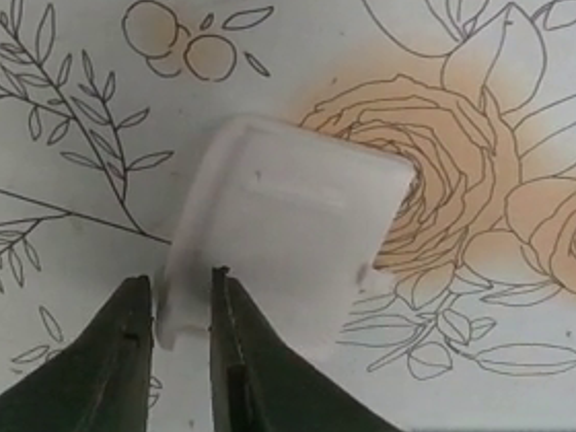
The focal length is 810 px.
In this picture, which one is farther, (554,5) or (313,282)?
(313,282)

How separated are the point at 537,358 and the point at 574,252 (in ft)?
0.08

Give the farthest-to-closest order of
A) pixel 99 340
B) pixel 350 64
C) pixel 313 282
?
pixel 313 282
pixel 350 64
pixel 99 340

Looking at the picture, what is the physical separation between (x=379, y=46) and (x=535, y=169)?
0.114 feet

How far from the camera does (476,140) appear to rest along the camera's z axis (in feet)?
0.45

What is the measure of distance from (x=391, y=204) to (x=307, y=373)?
1.93 inches

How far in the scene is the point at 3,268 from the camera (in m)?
0.15

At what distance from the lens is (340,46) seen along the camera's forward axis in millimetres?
127

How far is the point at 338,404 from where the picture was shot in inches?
3.57

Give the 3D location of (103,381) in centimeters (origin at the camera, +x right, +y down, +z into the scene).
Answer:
(-2.2, 1.9, 9.4)

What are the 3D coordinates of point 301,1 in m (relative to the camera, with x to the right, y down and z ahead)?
(0.002, -0.033, 0.123)

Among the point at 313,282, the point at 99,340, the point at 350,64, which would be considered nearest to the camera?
the point at 99,340

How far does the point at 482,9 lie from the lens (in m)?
0.12

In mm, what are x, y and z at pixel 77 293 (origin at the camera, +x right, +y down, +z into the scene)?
(-41, 15, 155)

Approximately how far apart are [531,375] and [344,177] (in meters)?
0.06

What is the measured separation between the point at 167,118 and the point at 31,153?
2.5 cm

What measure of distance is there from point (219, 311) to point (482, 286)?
2.08 inches

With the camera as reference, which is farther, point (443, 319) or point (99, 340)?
point (443, 319)

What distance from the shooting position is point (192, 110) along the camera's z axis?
0.13 metres

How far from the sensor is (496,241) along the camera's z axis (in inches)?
5.80

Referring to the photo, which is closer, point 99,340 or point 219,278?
point 99,340

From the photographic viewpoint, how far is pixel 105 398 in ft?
0.29

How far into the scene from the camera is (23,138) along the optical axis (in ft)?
0.45
